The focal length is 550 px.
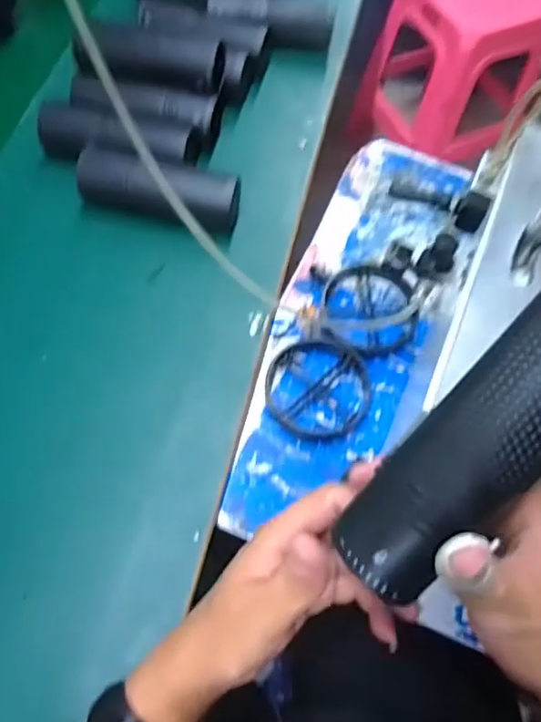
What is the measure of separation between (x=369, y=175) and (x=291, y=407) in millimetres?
332

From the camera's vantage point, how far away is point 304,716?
456 millimetres

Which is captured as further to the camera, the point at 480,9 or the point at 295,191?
the point at 480,9

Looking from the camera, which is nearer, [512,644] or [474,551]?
[474,551]

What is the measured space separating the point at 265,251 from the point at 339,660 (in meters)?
0.397

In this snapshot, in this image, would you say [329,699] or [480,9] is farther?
[480,9]

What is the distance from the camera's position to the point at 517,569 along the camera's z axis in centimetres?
24.9

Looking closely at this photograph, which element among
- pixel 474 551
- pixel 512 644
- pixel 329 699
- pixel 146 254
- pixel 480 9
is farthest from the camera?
pixel 480 9

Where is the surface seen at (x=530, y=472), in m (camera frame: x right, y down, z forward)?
(0.113, 0.049, 0.241)

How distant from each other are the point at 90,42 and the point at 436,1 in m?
1.242

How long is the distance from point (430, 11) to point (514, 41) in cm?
21.0

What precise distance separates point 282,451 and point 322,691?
0.203 meters

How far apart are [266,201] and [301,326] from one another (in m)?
0.162

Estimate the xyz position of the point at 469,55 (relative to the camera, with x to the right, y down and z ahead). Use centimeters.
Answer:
(45.7, -70.2, 127.0)

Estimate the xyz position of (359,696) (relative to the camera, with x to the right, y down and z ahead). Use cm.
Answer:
(7.5, 28.3, 46.6)

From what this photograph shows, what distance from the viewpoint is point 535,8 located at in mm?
1319

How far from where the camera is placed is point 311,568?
0.263 m

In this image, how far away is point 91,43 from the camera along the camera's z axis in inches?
15.16

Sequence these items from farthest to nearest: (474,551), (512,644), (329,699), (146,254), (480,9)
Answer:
(480,9) > (146,254) > (329,699) > (512,644) > (474,551)

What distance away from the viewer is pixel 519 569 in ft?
0.817

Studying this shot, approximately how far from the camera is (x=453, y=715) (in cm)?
45.4

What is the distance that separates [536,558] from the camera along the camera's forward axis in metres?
0.255

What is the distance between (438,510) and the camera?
0.822 ft
